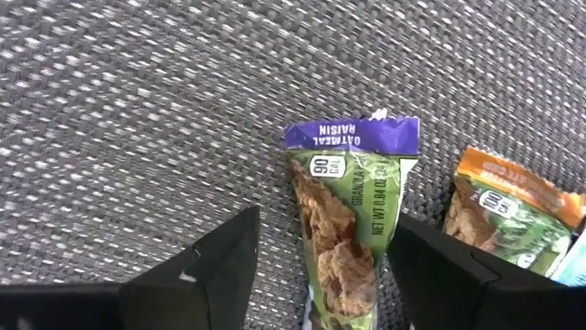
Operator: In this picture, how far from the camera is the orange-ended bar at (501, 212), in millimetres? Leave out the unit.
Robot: 103
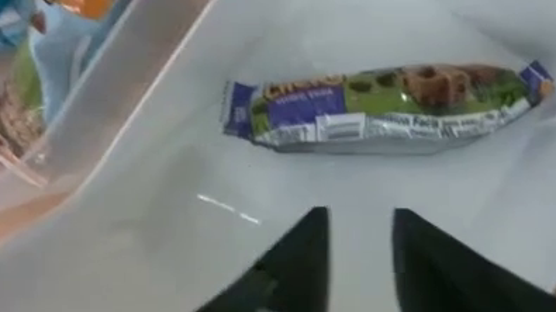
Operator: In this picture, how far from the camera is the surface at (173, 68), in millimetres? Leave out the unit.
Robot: 167
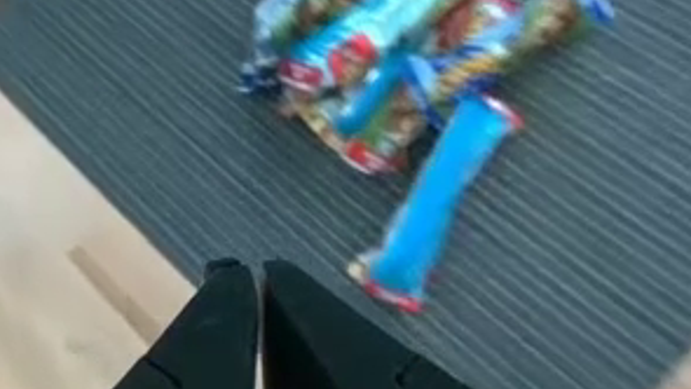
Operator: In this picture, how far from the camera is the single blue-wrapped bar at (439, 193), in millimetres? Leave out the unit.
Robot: 412
